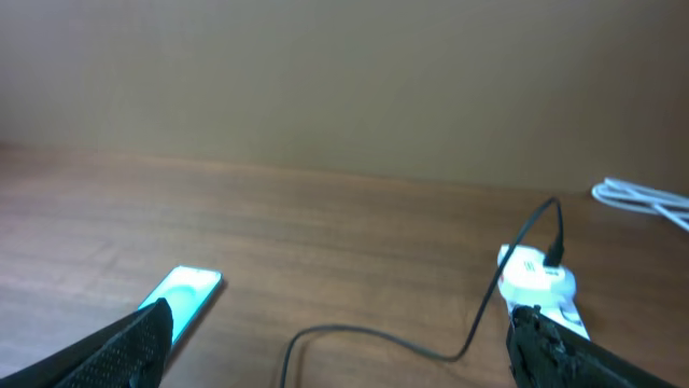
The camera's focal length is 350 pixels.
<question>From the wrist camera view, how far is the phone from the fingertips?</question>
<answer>Approximately 0.368 m</answer>
